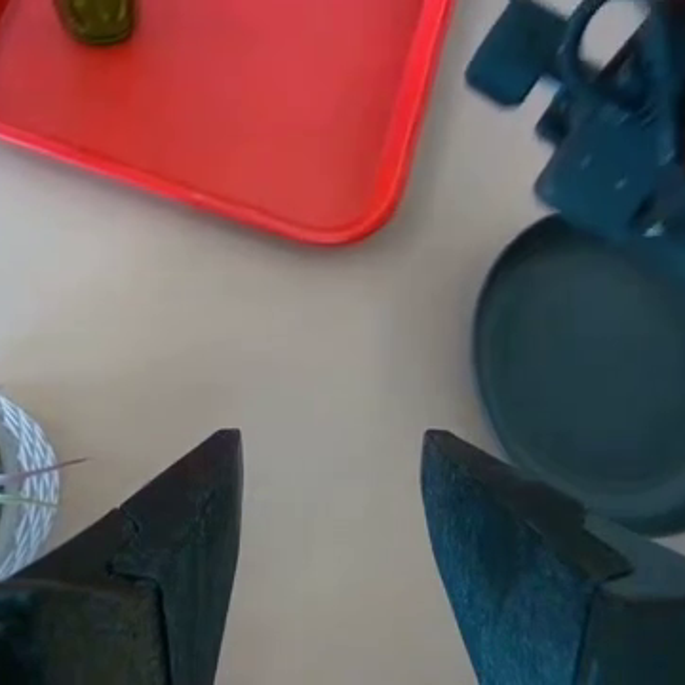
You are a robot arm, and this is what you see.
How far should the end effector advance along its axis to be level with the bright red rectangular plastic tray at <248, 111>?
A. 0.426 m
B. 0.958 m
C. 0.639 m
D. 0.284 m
A.
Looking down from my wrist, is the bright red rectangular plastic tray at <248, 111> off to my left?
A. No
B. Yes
B.
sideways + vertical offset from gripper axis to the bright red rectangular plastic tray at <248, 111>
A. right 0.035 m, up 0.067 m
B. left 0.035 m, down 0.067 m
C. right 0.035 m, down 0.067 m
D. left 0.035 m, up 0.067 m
D.
